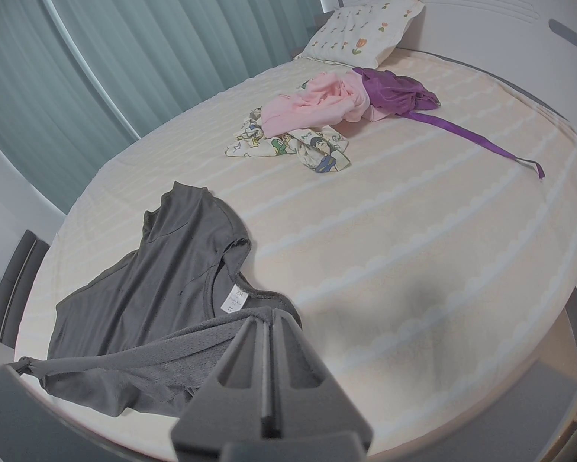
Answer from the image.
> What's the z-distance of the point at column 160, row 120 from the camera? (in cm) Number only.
119.9
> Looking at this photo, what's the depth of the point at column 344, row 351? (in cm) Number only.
16.8
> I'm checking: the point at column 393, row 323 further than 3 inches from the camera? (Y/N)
Y
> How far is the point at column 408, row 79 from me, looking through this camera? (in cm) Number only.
31.8
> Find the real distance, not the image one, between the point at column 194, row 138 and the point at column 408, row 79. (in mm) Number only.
663
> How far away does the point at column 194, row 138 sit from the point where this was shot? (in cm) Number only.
58.5
